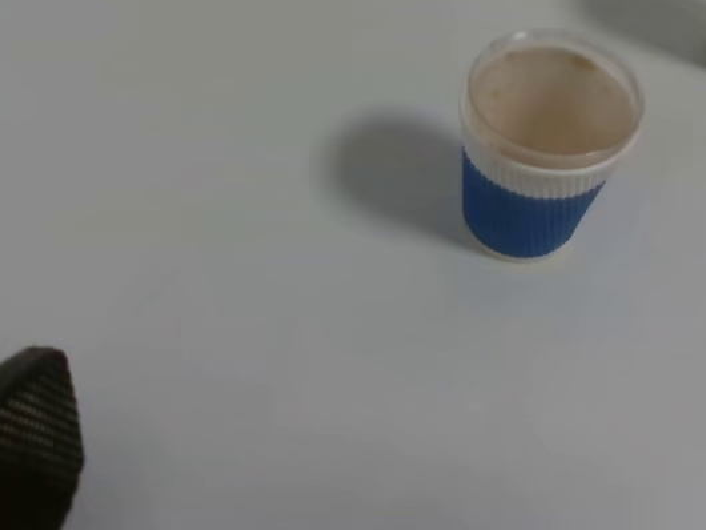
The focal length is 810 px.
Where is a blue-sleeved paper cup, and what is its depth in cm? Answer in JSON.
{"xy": [528, 196], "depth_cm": 35.0}
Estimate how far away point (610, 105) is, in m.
0.347
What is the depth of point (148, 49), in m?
0.505
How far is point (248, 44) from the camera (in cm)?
50.7
